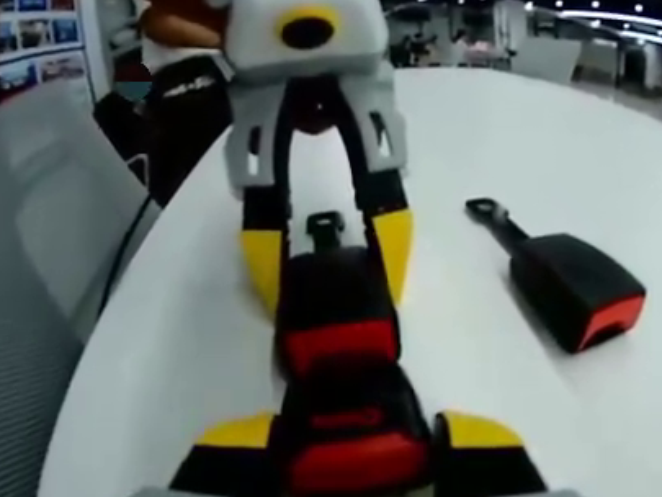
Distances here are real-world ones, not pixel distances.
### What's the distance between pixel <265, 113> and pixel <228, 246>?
Approx. 117mm

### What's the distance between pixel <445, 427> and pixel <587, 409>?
Approx. 74mm

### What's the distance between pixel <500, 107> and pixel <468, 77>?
Approx. 610mm

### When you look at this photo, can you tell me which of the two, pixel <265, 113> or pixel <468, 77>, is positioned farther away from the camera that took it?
Pixel <468, 77>

